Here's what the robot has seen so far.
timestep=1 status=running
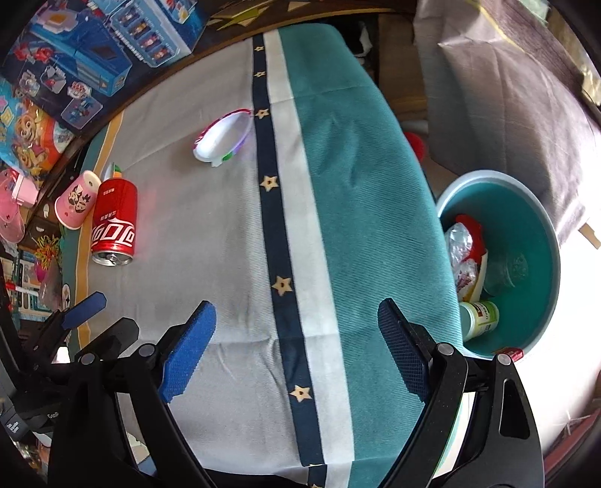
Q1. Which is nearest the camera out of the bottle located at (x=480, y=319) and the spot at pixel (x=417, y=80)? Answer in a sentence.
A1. It looks like the bottle located at (x=480, y=319) is nearer.

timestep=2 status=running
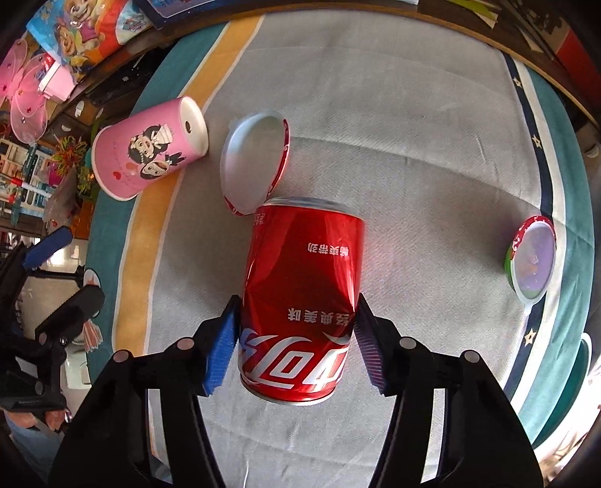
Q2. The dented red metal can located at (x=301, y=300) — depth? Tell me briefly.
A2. 9.4 centimeters or so.

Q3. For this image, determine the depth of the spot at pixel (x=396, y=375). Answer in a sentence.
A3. That's 6.4 centimeters.

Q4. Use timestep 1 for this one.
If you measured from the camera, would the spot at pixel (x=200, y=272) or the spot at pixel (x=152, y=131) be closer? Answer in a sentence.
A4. Pretty sure it's the spot at pixel (x=200, y=272).

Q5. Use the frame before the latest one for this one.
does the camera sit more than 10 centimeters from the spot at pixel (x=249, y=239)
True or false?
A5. true

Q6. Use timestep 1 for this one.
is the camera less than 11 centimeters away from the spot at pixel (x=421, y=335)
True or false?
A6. true

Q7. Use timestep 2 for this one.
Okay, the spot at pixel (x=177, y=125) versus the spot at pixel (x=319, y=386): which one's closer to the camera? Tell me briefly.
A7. The spot at pixel (x=319, y=386), I think.

